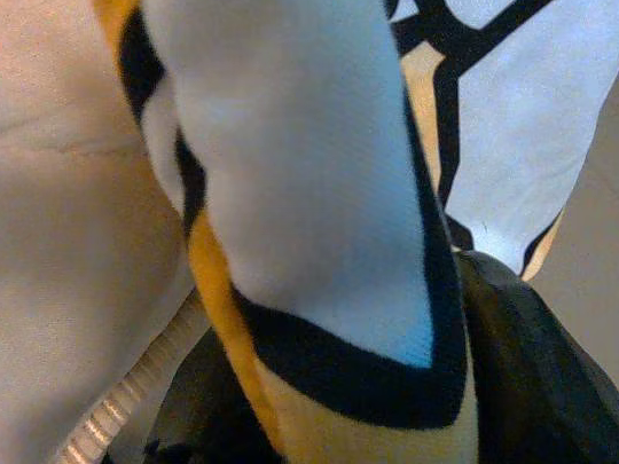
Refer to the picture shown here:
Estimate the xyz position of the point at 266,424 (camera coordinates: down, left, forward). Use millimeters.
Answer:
(24, 5, 60)

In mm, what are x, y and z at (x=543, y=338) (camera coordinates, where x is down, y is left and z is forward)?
(14, -32, 62)

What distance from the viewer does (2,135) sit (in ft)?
0.245

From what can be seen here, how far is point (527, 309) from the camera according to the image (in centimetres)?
6.6

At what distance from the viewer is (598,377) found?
0.061 meters

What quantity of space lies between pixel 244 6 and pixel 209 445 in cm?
5.3

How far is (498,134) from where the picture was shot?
0.378 ft

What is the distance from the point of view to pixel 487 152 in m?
0.117

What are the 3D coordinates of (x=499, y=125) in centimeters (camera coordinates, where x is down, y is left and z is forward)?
(-2.7, -4.7, 11.4)

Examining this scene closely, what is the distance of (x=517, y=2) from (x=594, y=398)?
8.7cm

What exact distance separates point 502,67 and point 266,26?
0.075m

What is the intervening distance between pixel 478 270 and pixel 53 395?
0.081 m

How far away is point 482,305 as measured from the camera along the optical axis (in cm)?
6.8

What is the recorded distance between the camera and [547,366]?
58 millimetres

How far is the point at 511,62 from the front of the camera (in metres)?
0.104

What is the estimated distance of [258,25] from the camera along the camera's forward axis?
0.050 meters
